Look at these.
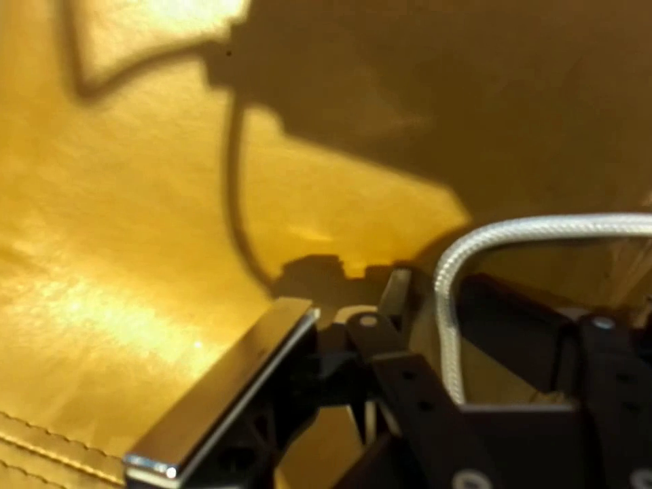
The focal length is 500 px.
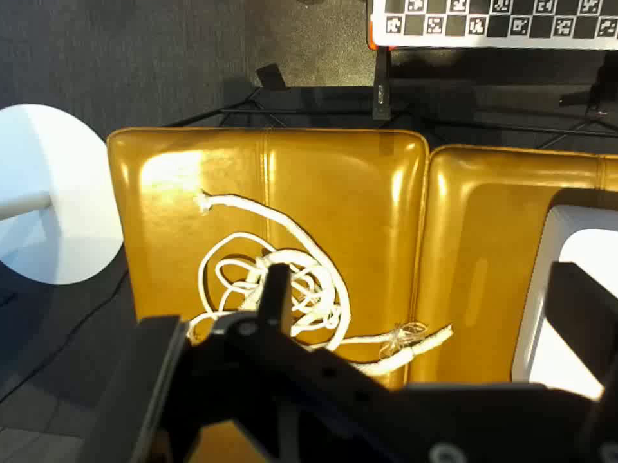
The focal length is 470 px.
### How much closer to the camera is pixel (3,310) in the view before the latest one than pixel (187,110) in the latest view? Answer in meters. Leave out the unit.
1.28

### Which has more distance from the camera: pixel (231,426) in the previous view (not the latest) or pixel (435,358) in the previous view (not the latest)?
pixel (435,358) in the previous view (not the latest)

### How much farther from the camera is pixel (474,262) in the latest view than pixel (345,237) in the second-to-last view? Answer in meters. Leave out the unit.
0.47

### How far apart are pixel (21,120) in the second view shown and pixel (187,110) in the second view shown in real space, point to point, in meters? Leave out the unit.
0.54

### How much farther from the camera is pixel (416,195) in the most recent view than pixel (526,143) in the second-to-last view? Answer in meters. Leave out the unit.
0.48

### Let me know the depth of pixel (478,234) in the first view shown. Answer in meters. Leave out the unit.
0.15

